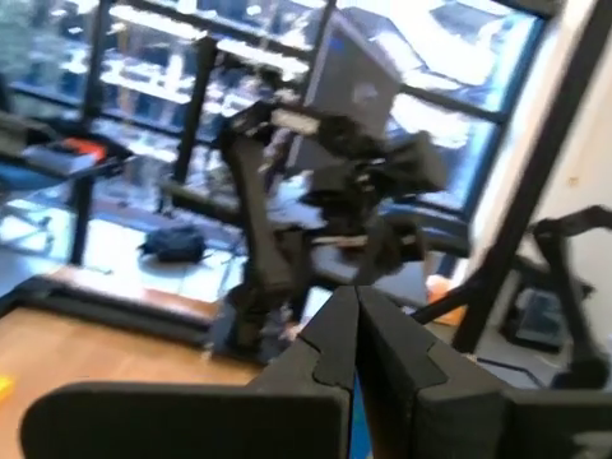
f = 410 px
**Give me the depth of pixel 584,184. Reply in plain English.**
Seen from the camera, pixel 584,184 lies at a depth of 2.770 m.

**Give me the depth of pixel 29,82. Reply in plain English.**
Seen from the camera, pixel 29,82 lies at a depth of 3.193 m.

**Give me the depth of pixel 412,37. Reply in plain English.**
Seen from the camera, pixel 412,37 lies at a depth of 3.296 m.

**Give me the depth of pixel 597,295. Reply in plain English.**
Seen from the camera, pixel 597,295 lies at a depth of 2.987 m.

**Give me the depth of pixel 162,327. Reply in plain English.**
Seen from the camera, pixel 162,327 lies at a depth of 0.699 m.

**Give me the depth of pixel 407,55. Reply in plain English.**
Seen from the camera, pixel 407,55 lies at a depth of 3.334 m.

